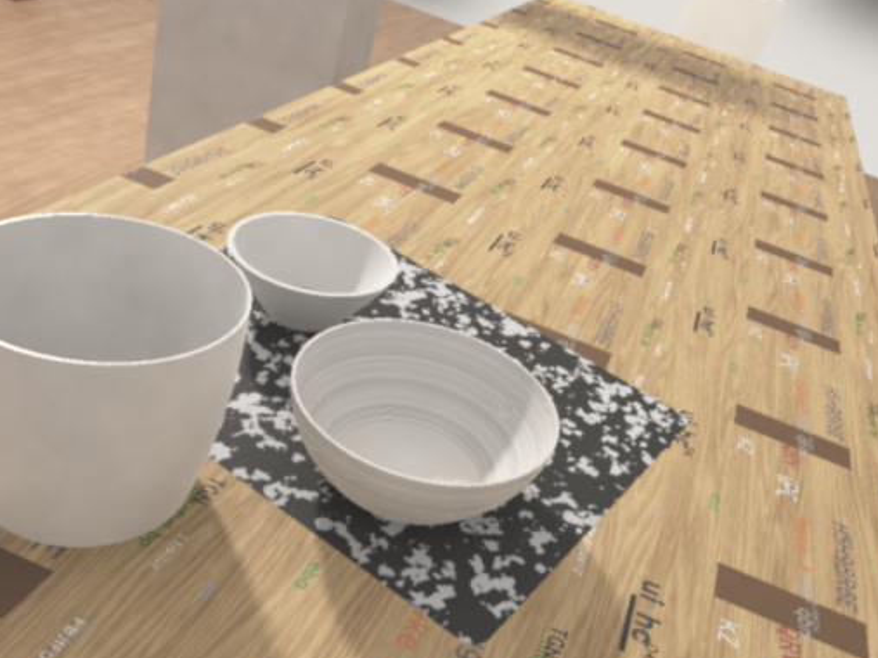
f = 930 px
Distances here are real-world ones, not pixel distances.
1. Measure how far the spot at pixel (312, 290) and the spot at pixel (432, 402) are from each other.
14.6 cm
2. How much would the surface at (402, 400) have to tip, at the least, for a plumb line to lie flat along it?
41°
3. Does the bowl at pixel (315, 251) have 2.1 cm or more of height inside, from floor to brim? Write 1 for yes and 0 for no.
1
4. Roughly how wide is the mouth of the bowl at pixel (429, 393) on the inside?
14.1 cm
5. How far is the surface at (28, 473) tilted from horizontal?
82°
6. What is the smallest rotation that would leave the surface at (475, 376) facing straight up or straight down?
67°
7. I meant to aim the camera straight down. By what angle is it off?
60°
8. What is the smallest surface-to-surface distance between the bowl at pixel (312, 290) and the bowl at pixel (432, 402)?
4.0 cm
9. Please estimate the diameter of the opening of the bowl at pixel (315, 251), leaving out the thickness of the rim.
10.4 cm
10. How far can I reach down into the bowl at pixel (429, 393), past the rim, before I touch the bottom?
5.3 cm
